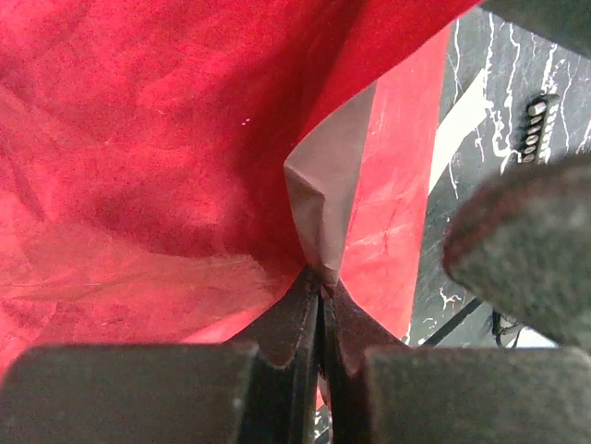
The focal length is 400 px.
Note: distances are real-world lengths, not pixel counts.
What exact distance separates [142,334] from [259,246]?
4.7 cm

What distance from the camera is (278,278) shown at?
15.0 centimetres

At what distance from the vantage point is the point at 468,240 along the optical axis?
0.197 ft

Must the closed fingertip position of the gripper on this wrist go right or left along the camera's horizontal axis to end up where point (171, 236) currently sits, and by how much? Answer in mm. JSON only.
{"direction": "left", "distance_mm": 48}

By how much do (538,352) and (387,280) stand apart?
16.6 cm

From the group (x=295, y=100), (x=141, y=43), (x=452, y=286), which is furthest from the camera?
(x=452, y=286)

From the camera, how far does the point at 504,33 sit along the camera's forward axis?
8.27 inches

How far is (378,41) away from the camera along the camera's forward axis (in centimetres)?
10.6

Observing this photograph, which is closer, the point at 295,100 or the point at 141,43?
the point at 141,43

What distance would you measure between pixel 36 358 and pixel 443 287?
0.305m

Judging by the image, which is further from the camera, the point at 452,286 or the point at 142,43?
the point at 452,286

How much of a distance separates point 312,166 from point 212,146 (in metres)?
0.033

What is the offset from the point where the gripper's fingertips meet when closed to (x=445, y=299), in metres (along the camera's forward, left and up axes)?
(0.166, -0.113, -0.044)

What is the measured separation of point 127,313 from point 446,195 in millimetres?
198

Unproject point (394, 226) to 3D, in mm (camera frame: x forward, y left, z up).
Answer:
(180, -46, -2)

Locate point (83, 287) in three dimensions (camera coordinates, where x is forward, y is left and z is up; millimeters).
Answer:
(117, 60, -18)

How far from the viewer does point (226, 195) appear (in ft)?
0.438

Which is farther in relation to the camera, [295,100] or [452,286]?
[452,286]

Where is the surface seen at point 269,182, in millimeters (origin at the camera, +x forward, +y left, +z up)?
(137, 9, 13)

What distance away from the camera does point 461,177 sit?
0.815ft

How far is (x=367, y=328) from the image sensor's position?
0.085 m

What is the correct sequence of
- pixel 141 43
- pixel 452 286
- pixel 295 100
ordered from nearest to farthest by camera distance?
1. pixel 141 43
2. pixel 295 100
3. pixel 452 286

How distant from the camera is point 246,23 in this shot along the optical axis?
0.120 meters

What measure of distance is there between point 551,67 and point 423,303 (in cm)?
18.6

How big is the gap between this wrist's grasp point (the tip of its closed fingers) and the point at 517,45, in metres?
0.184

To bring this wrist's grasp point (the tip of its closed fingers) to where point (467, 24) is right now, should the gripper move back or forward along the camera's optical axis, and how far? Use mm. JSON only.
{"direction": "forward", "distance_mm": 44}

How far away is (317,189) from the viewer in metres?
0.116
